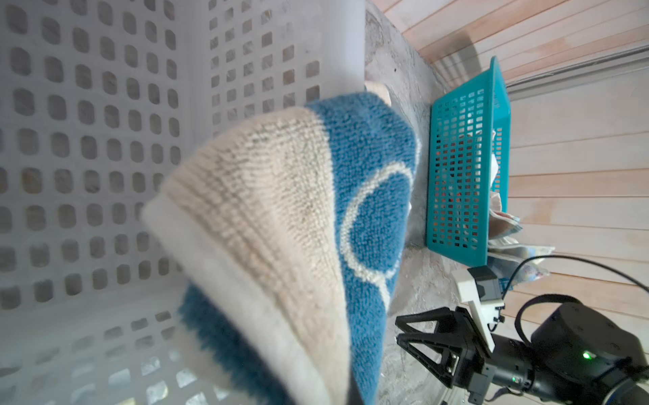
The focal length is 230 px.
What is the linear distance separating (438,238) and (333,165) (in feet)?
1.388

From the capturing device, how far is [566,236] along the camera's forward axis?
1.865 feet

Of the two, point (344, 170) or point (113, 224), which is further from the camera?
point (113, 224)

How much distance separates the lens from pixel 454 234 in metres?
0.404

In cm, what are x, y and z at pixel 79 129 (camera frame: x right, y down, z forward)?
(-11.9, -3.7, 11.3)

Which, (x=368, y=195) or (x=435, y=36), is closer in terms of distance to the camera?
(x=368, y=195)

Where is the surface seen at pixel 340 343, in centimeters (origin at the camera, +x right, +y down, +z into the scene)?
(0.7, 3.9, 7.0)

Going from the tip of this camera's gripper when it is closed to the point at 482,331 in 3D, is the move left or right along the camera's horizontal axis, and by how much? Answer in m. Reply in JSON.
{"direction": "right", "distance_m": 0.207}

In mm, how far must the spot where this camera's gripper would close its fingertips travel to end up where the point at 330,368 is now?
27

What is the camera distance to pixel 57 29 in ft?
0.348

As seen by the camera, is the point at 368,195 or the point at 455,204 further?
the point at 455,204

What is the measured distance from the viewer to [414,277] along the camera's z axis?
42.4 cm

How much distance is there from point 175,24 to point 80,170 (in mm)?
98

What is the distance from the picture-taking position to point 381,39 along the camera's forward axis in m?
0.314

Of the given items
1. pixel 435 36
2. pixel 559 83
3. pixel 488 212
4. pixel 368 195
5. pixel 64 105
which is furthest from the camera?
pixel 559 83

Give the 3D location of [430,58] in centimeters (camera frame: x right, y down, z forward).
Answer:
(22.3, -27.9, 45.0)

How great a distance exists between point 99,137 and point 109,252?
0.058 m

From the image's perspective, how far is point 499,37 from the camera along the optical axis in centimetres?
40.7

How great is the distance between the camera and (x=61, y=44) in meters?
0.107

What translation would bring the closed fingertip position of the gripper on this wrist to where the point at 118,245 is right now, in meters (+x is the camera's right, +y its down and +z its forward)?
(-0.110, -0.031, 0.032)

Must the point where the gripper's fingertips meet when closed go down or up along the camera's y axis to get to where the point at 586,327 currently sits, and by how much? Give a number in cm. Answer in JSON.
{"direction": "down", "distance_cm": 7.0}

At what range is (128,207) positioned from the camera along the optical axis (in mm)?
128

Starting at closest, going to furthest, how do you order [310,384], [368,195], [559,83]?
[310,384] → [368,195] → [559,83]

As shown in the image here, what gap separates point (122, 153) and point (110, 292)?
72 millimetres

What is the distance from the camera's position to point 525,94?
58.0cm

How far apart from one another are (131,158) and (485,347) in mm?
395

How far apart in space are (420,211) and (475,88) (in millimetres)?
213
